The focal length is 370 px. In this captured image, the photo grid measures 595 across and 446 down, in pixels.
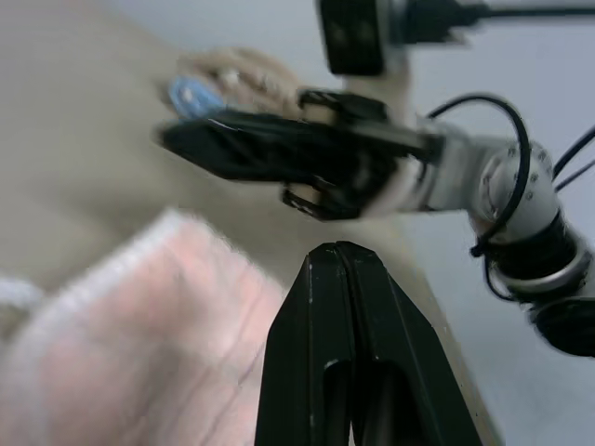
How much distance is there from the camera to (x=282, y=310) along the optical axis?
0.072 meters

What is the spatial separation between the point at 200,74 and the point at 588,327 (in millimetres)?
406

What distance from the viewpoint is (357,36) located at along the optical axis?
0.164 meters

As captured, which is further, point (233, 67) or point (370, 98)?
point (233, 67)

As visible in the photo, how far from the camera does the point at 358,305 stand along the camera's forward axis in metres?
0.067

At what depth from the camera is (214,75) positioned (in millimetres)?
371

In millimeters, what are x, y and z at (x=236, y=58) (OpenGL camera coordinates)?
(-65, 179, -390)

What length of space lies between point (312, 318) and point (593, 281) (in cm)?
29.2

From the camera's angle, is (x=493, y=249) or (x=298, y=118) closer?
(x=298, y=118)

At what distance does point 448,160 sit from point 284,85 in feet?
0.745

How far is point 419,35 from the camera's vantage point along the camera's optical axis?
0.160m

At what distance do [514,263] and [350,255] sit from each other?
0.239 m

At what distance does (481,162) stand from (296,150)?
0.132 metres

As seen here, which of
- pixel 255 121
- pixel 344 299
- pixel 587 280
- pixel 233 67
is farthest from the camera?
pixel 233 67

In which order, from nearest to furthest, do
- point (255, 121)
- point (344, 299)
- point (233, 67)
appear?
point (344, 299) < point (255, 121) < point (233, 67)

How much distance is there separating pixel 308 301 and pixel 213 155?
0.103m

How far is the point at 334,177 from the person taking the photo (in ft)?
0.612

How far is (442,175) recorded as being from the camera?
22.4 centimetres

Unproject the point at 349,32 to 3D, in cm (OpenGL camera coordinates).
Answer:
(2.3, 8.7, -16.4)

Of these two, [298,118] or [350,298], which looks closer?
[350,298]

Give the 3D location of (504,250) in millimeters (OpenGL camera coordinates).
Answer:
(150, -19, -263)

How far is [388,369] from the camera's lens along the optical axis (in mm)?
59

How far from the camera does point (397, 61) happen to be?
168mm
